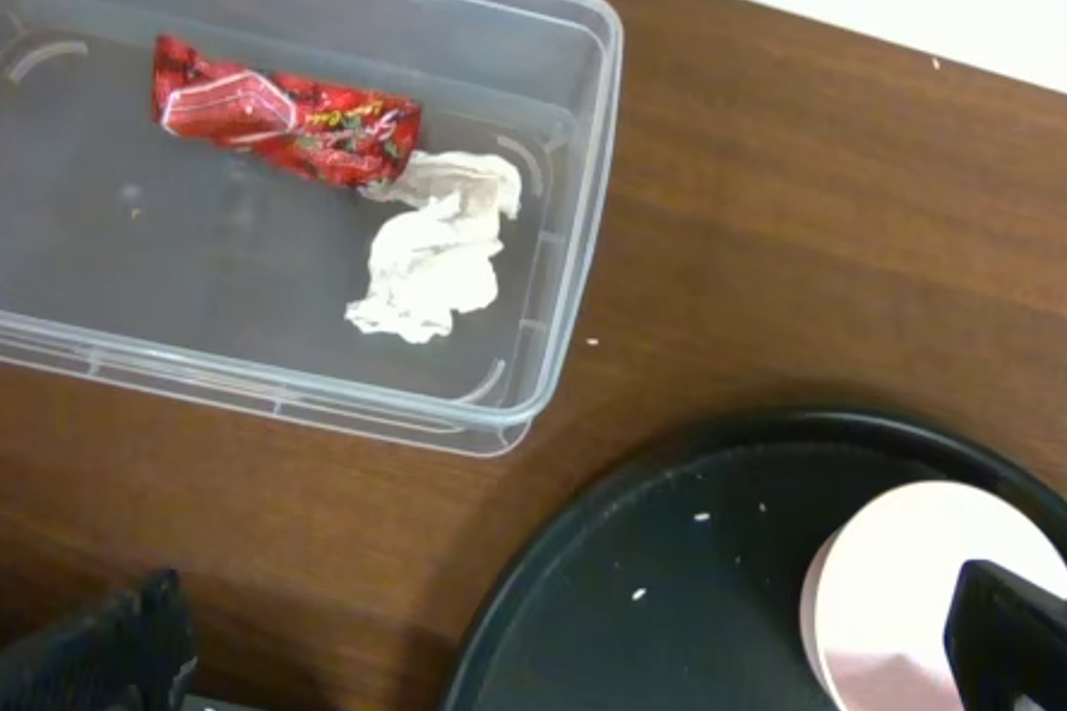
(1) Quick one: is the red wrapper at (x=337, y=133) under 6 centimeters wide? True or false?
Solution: true
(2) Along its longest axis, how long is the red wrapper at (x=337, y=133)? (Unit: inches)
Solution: around 5.2 inches
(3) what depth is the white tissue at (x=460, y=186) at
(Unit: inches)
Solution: around 14.7 inches
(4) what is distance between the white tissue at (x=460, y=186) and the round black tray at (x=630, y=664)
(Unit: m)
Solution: around 0.234 meters
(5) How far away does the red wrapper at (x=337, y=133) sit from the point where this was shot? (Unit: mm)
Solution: around 381 millimeters
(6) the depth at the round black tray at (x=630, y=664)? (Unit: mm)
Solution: around 348 millimeters
